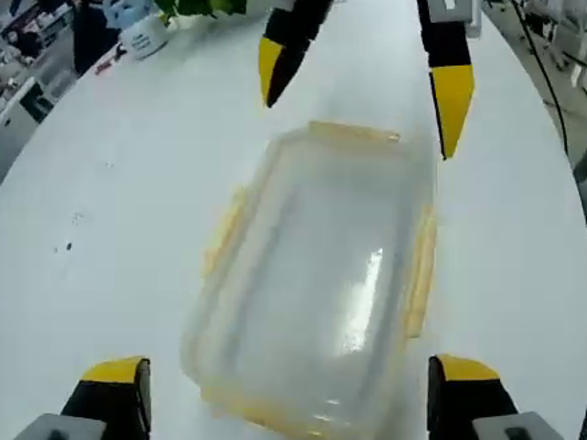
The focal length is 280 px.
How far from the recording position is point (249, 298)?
21.0cm

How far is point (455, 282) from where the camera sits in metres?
0.185

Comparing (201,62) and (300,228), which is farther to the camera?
(201,62)

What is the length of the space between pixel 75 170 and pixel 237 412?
440 millimetres

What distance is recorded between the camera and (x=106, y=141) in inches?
14.93

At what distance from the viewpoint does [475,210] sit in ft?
0.693

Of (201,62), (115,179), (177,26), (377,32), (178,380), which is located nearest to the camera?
(178,380)

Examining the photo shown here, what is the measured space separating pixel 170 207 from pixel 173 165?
62 mm

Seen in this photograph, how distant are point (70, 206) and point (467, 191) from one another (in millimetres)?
496

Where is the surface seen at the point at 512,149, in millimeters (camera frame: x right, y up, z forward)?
(241, 81, 236)

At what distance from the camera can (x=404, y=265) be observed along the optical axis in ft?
0.660

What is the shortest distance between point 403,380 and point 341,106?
0.279 m

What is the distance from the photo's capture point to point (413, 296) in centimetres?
18.8

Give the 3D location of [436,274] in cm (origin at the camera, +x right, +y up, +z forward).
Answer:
(10.8, -4.1, 19.2)

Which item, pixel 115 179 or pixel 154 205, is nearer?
pixel 154 205

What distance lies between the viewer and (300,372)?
0.576 ft

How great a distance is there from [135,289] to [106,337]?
6.0 cm

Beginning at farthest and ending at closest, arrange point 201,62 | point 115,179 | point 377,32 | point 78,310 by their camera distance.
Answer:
point 201,62, point 377,32, point 115,179, point 78,310

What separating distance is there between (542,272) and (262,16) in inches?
26.39

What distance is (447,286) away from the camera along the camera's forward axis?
0.609ft

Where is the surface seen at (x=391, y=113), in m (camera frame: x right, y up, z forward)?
(0.107, 0.119, 0.285)

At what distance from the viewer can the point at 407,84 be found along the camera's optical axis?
1.011 ft

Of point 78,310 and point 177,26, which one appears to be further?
point 177,26
